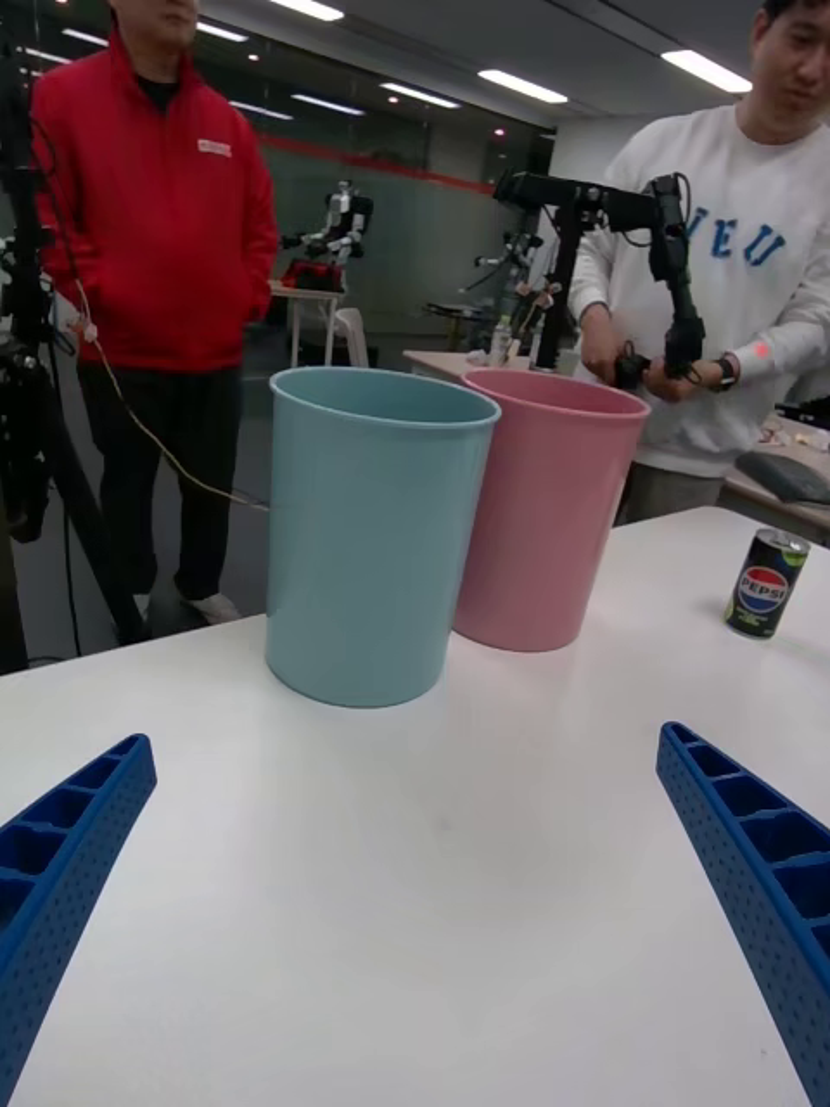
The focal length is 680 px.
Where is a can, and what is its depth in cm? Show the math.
Position in the image: (765, 585)
Endpoints: (747, 635), (786, 533)
Span in the image = sqrt((786 - 747)^2 + (635 - 533)^2) = 109 px
True span: about 10.7 cm
Distance from the camera = focal length * true span / span in the image = 680 * 10.7 / 109 = 66.8 cm
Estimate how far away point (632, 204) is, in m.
0.94
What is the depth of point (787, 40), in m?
0.91
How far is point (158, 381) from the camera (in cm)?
136.1
